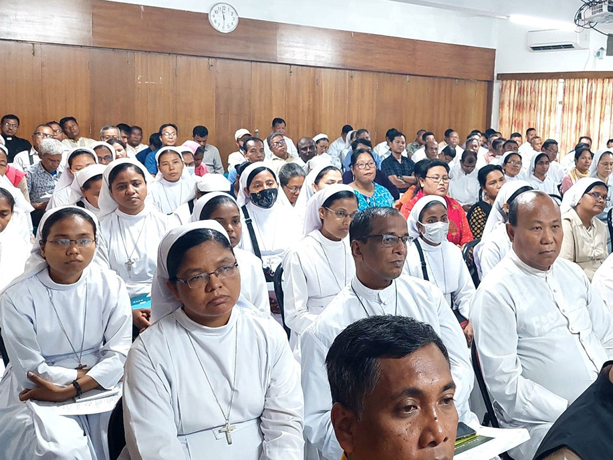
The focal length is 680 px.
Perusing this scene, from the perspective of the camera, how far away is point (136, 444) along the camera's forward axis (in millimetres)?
2087

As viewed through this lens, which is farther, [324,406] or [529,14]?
[529,14]

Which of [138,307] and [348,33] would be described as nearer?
[138,307]

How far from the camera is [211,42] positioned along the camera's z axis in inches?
467

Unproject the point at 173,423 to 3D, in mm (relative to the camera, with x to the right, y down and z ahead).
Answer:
(-428, 623, 2176)

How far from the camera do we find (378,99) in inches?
561

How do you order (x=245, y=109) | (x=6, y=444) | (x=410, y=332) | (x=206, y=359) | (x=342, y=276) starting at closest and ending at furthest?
(x=410, y=332) < (x=206, y=359) < (x=6, y=444) < (x=342, y=276) < (x=245, y=109)

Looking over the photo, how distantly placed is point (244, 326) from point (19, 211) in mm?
2897

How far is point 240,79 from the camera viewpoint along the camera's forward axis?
1241cm

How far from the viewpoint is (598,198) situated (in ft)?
16.5

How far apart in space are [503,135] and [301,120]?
5.36 metres

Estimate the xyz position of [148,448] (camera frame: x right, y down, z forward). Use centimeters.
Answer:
(-49, 67, 208)

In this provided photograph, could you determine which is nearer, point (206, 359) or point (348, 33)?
point (206, 359)

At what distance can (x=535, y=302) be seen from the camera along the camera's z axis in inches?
115

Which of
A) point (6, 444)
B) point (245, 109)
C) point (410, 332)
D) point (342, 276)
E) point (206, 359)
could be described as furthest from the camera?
point (245, 109)

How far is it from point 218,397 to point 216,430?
0.11m

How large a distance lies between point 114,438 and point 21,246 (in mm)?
2202

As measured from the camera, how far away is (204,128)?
456 inches

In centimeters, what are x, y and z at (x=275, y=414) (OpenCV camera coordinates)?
(-11, 64, 234)

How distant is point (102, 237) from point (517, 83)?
13.2 m

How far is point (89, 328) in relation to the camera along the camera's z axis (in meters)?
3.06

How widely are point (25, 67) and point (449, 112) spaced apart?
910cm

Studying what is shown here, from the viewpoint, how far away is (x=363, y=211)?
2958mm
